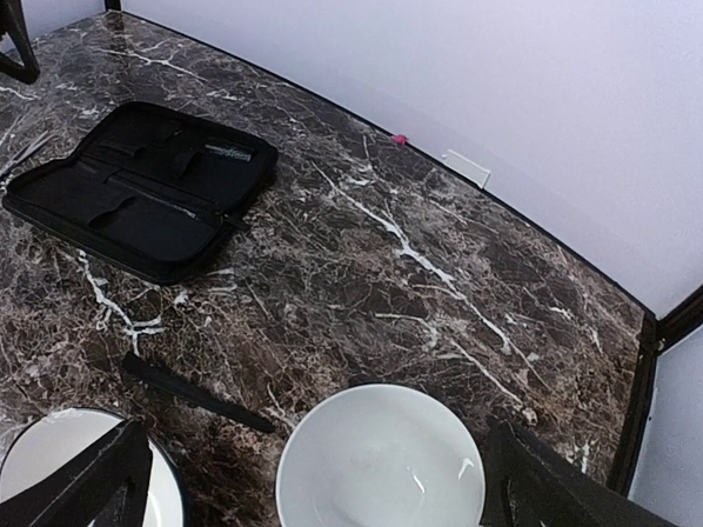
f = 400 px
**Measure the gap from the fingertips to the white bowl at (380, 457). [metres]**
0.163 m

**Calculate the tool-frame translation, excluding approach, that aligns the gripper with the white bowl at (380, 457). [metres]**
0.040 m to the right, 0.132 m down

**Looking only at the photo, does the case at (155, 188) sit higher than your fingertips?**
yes

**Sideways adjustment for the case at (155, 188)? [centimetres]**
15.9 cm to the left

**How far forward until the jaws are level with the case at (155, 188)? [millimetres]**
298 mm

